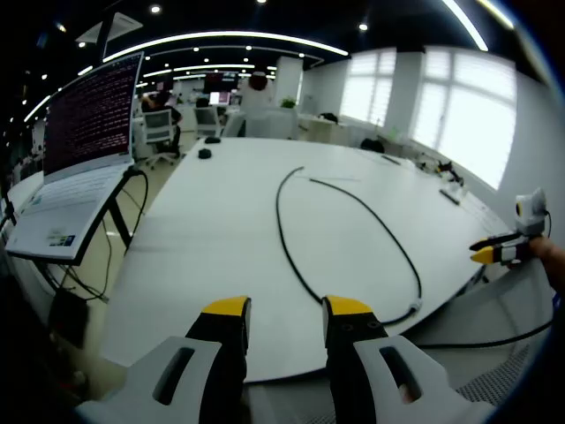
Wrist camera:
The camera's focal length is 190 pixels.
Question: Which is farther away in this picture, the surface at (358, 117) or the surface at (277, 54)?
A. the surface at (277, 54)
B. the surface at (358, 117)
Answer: A

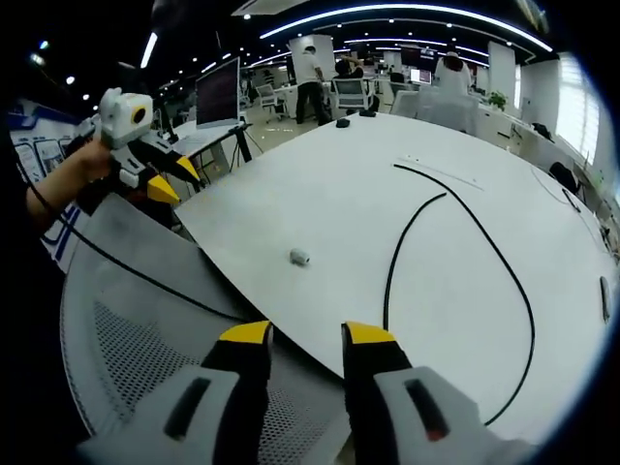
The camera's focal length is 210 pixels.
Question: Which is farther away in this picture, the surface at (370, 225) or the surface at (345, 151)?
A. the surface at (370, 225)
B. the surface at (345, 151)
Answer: B

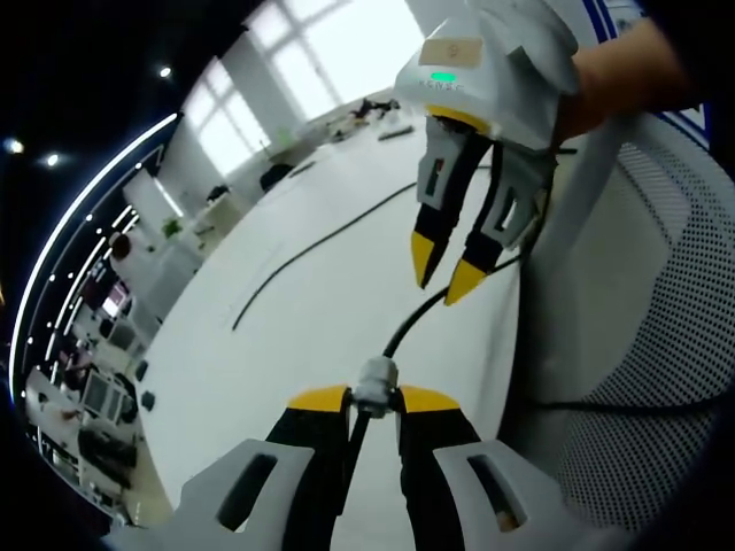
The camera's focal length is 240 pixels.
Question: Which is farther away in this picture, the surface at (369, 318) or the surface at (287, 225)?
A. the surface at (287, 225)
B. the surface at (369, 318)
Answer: A

